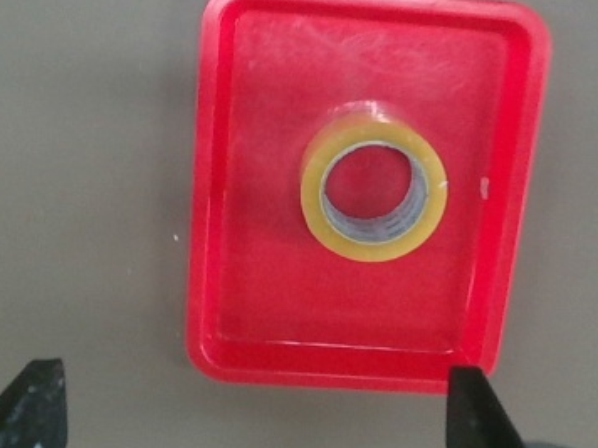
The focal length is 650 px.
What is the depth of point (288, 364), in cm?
56.1
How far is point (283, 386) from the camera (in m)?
0.59
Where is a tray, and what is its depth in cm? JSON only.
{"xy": [269, 74], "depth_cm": 52.2}
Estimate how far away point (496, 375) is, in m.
0.59
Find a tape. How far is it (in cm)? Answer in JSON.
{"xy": [377, 182], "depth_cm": 54.6}
